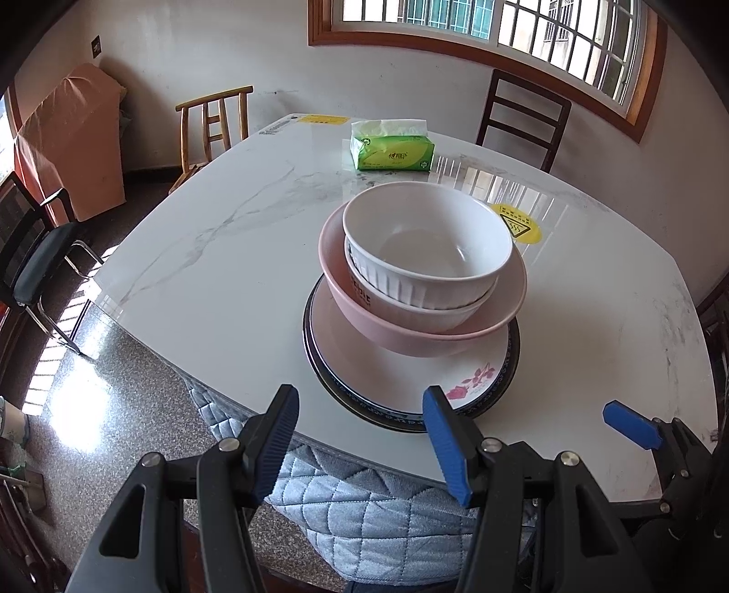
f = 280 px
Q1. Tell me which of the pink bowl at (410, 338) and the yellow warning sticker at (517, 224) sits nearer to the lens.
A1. It's the pink bowl.

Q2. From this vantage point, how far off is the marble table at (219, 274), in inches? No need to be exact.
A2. 12 in from the camera.

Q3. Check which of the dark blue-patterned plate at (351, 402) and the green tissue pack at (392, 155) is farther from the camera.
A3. The green tissue pack is the farther one.

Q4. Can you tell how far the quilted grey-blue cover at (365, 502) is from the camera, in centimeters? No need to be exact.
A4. 26 cm, roughly.

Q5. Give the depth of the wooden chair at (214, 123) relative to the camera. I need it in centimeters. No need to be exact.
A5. Approximately 102 cm.

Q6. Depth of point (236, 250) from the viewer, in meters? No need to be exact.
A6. 0.32 m or so.

